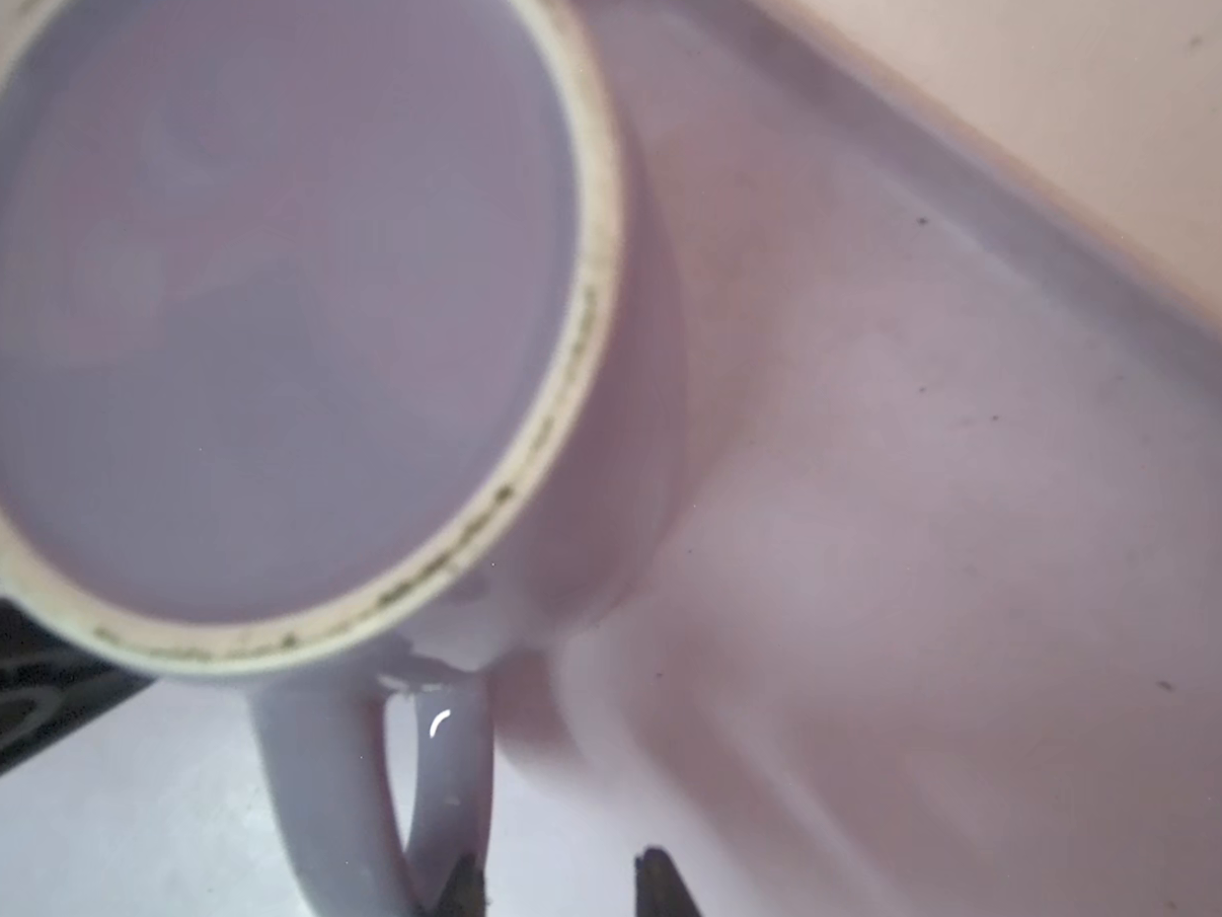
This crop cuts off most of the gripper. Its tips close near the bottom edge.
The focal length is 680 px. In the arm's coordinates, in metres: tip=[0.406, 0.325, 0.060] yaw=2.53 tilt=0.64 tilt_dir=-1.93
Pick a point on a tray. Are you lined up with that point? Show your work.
Tray: at (1064, 699)
Going straight down, the gripper lands at: (579, 804)
Gap right in the image ≈ 0.088 m
Gap up in the image ≈ 0.020 m
Image right, in the arm's axes = (cos(yaw), sin(yaw)) = (cos(2.53), sin(2.53)) = (-0.819, 0.574)
Image up, in the arm's axes = (-sin(yaw), cos(yaw)) = (-0.574, -0.819)
Move = gap right × image right + gap up × image up = 0.088 × (-0.819, 0.574) + 0.020 × (-0.574, -0.819) = (-0.084, 0.034) m
New position = tip + move = (0.406, 0.325) + (-0.084, 0.034) = (0.322, 0.359) m
Distance to move = √((-0.084)² + 0.034²) = 0.091 m
Lined up (within 0.02 m)? 0.091 ≥ 0.02, so no
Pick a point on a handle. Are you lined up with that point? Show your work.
Handle: at (368, 886)
Going straight down, the gripper lands at: (579, 804)
Gap right in the image ≈ -0.016 m
Gap up in the image ≈ 0.006 m (as if seen from straight overhead; perspective puts the point's pixel below the landing spot)
Image right, in the arm's axes = (cos(yaw), sin(yaw)) = (cos(2.53), sin(2.53)) = (-0.819, 0.574)
Image up, in the arm's axes = (-sin(yaw), cos(yaw)) = (-0.574, -0.819)
Move = gap right × image right + gap up × image up = -0.016 × (-0.819, 0.574) + 0.006 × (-0.574, -0.819) = (0.010, -0.014) m
New position = tip + move = (0.406, 0.325) + (0.010, -0.014) = (0.416, 0.311) m
Distance to move = √(0.010² + (-0.014)²) = 0.017 m
Lined up (within 0.02 m)? 0.017 < 0.02, so yes
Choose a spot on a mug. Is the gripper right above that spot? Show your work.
Mug: at (294, 323)
Going straight down, the gripper lands at: (579, 804)
Gap right in the image ≈ -0.013 m
Gap up in the image ≈ 0.059 m
Image right, in the arm's axes = (cos(yaw), sin(yaw)) = (cos(2.53), sin(2.53)) = (-0.819, 0.574)
Image up, in the arm's axes = (-sin(yaw), cos(yaw)) = (-0.574, -0.819)
Move = gap right × image right + gap up × image up = -0.013 × (-0.819, 0.574) + 0.059 × (-0.574, -0.819) = (-0.023, -0.056) m
New position = tip + move = (0.406, 0.325) + (-0.023, -0.056) = (0.383, 0.269) m
Distance to move = √((-0.023)² + (-0.056)²) = 0.061 m
Lined up (within 0.02 m)? 0.061 ≥ 0.02, so no
